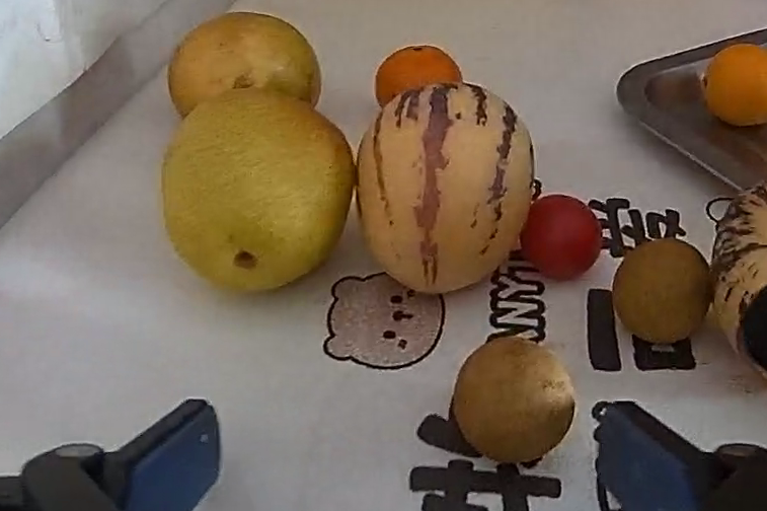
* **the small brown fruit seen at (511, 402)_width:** 0.027 m
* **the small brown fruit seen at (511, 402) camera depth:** 0.154 m
